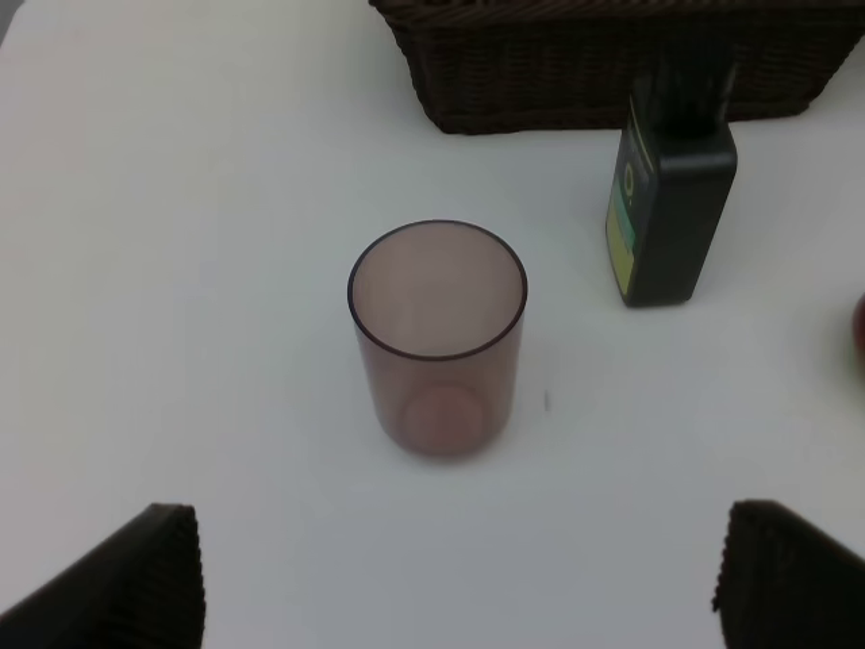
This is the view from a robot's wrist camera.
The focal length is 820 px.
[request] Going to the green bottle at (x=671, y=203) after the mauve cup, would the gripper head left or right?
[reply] right
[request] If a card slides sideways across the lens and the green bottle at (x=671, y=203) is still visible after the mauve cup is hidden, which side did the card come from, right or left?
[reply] left
